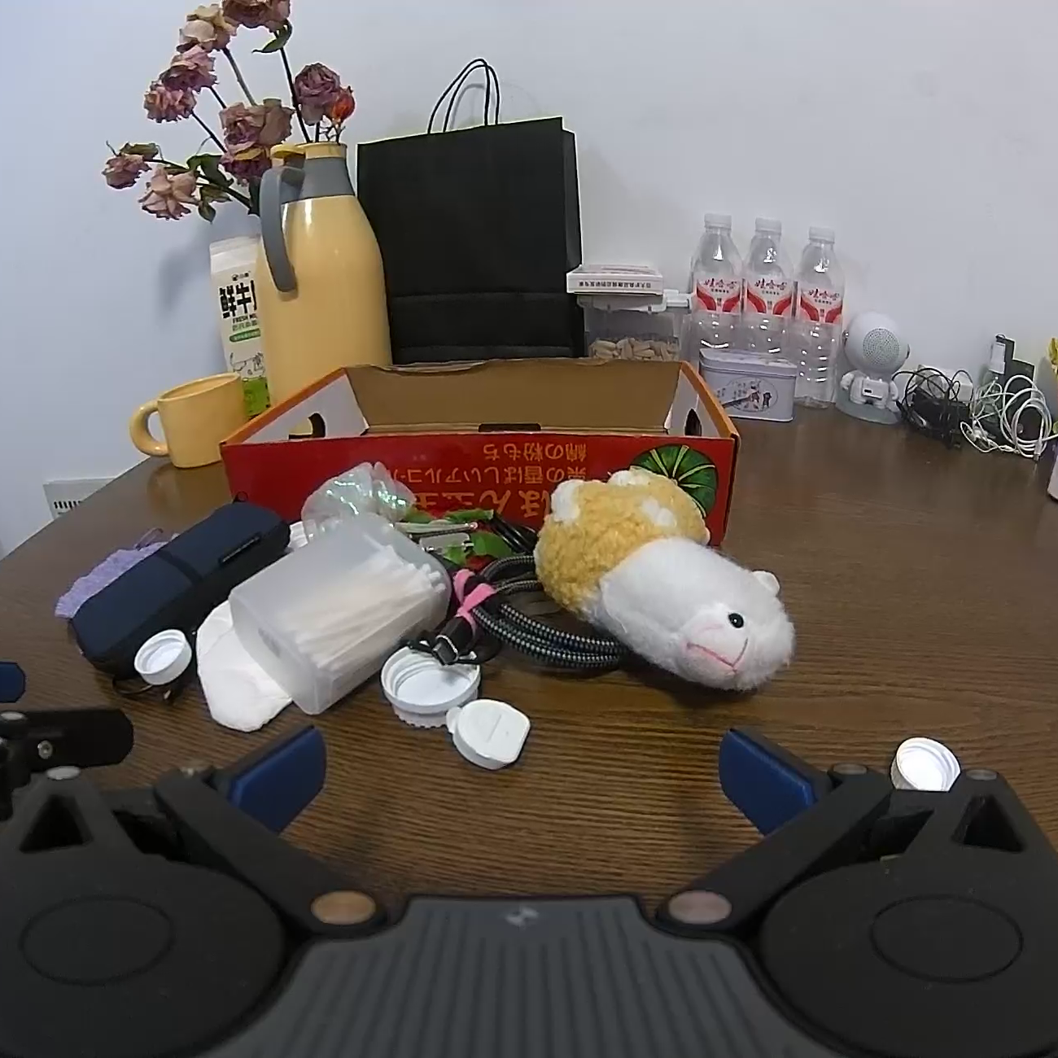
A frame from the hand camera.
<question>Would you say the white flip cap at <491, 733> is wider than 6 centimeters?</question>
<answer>no</answer>
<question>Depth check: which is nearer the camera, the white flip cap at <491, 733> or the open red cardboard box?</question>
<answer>the white flip cap</answer>
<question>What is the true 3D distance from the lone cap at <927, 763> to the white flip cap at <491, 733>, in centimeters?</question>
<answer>around 17.5 centimeters</answer>
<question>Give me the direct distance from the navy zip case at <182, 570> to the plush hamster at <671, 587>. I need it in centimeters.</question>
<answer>around 24.9 centimeters</answer>
